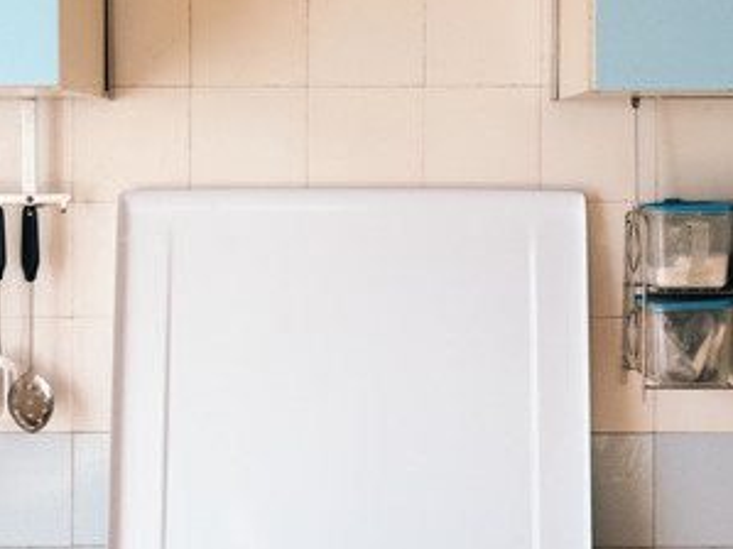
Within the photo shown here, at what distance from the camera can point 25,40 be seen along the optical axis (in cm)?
159

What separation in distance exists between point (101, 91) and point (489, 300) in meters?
0.64

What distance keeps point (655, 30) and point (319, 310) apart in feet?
2.04

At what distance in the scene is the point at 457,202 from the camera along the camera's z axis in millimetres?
1939

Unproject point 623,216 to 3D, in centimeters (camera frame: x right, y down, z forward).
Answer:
(38, -9, 199)

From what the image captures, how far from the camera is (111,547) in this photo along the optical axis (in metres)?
1.90

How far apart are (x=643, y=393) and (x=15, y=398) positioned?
0.94 m

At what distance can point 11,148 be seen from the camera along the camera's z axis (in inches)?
77.4

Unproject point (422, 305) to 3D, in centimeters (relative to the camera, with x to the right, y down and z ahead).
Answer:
(8, 4, 193)

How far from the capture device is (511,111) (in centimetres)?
198

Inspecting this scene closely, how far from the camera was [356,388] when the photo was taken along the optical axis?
1.92 metres

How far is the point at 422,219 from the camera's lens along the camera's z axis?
1.94 m

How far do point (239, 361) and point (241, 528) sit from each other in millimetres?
239

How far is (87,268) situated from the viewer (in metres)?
1.98

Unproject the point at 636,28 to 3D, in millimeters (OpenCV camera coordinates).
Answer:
(328, -301, 1630)

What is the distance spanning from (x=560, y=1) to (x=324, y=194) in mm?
446

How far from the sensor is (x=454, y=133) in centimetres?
198

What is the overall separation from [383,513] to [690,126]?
0.73 metres
